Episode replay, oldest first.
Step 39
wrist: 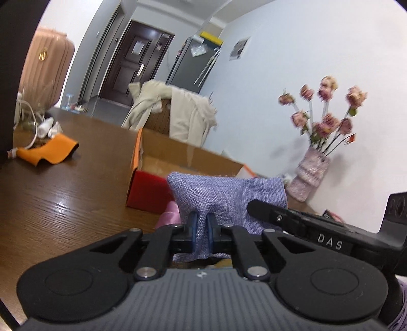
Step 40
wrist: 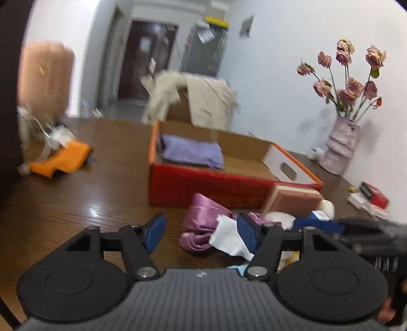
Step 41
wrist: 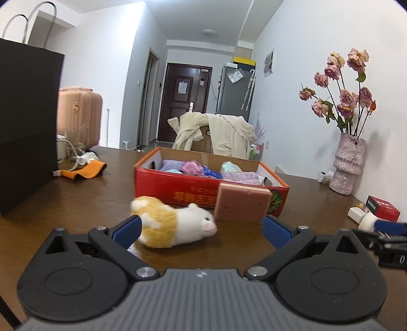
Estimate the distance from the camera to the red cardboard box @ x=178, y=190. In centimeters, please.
37.9
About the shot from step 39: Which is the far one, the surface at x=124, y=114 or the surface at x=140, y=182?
surface at x=124, y=114
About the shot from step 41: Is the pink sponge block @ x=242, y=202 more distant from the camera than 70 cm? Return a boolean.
false
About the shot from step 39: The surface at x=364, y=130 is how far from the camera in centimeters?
60.8
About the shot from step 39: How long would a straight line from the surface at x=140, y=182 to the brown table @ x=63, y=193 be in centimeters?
12.8
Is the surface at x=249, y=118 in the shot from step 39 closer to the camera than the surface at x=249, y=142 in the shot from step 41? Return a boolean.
false
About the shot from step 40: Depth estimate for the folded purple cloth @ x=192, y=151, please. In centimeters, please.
41.7
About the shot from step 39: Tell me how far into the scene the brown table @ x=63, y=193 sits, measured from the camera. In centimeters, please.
23.4
